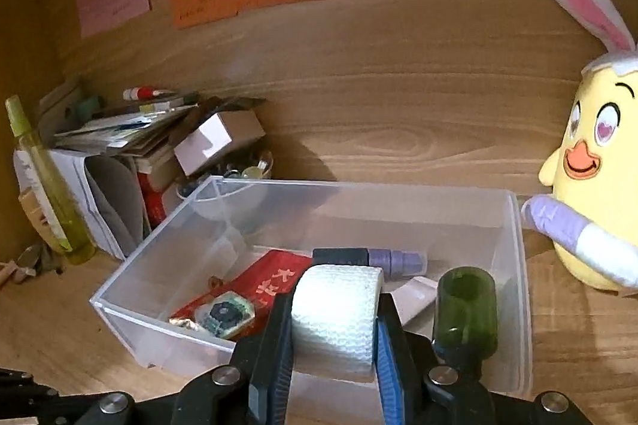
(1) Say right or left: which way should the yellow chick plush move to be centred horizontally in this photo?
Solution: Left
(2) Looking at the picture, would you say the white tape roll is left or right of the yellow chick plush?
Solution: Left
(3) Keeping the red packet where it is, which way must the yellow chick plush be moved to reach it, right or left?
Solution: Left
(4) Okay, so there's the yellow chick plush. Is the red packet closer to the camera than that, or farther?
Solution: Farther
(5) With respect to the picture, does the white tape roll head down or up to reach the yellow chick plush?
Solution: Up
(6) Against the yellow chick plush, is the red packet down or up in the picture?
Solution: Down
(7) Assess: is the white tape roll narrow enough for a finger spread of 12 millimeters?
Solution: No
